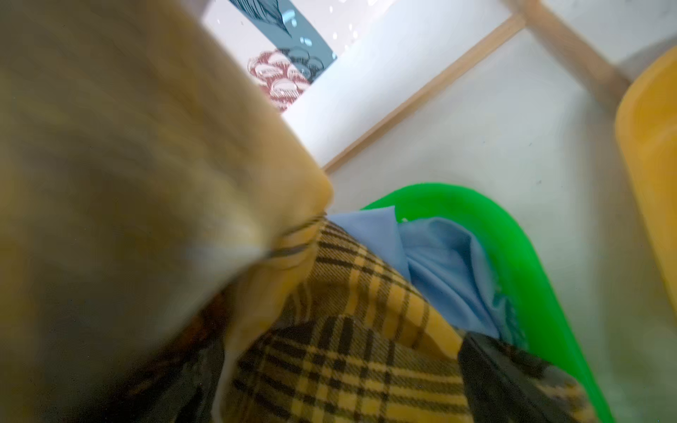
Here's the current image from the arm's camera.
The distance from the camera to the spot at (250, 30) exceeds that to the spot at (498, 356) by 41.1 cm.
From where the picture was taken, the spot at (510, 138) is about 22.8 cm away.
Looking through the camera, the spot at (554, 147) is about 20.3 cm away.
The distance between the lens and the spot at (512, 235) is 13.0 cm.
